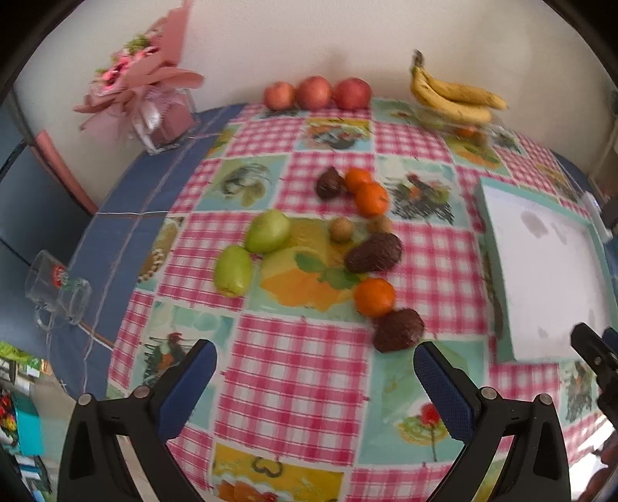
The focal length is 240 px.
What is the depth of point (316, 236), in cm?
24.9
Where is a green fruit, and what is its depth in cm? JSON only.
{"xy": [232, 276], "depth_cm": 20.1}
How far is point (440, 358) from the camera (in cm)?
8.3
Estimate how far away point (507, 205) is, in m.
0.240
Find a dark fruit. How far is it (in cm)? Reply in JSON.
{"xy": [378, 253], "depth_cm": 20.1}
